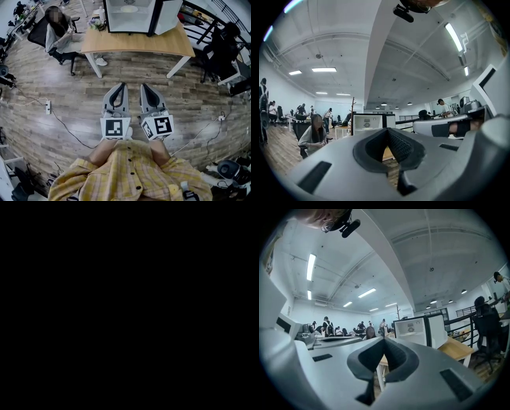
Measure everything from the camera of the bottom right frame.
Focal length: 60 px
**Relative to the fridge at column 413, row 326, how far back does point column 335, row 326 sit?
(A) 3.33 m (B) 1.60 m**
A

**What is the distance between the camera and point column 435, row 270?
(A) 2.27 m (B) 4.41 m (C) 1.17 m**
A

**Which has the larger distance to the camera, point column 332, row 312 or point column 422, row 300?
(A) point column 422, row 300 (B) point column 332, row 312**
A

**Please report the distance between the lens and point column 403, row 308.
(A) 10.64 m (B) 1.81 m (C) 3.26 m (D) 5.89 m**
D

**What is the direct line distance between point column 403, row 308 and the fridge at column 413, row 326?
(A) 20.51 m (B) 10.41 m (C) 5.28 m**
C

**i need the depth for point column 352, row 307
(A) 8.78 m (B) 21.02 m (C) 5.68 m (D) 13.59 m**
C

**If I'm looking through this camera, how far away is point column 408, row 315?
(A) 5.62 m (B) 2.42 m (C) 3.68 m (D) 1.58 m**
A

